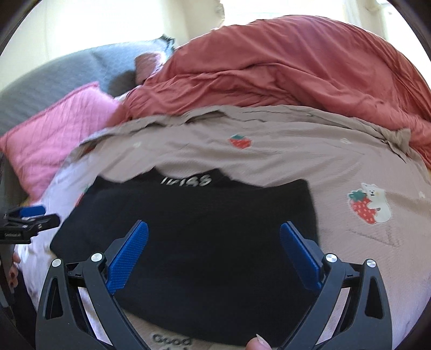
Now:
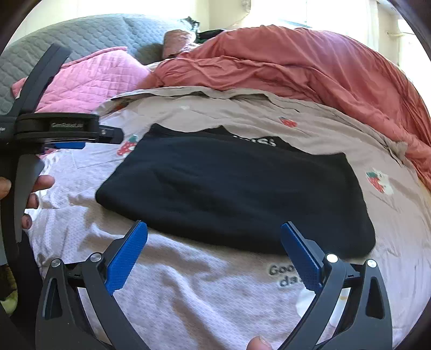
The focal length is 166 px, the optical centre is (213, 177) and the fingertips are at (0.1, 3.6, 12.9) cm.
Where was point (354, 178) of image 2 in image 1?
[314, 219]
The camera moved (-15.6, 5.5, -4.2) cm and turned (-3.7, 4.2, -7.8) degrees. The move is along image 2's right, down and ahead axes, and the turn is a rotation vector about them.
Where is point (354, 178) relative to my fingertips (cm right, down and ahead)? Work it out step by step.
Match in image 1: (314, 219)
Lens distortion: too large to triangulate
Depth ≈ 21.4 cm
Right of the camera ≈ 24.8 cm
Down from the camera ≈ 0.3 cm
From the fingertips = (right, down, depth) - fingertips = (24.8, 0.3, 21.4) - (0.1, 3.6, 12.9) = (24.7, -3.3, 8.5) cm
Is that point where the fingertips would close? no
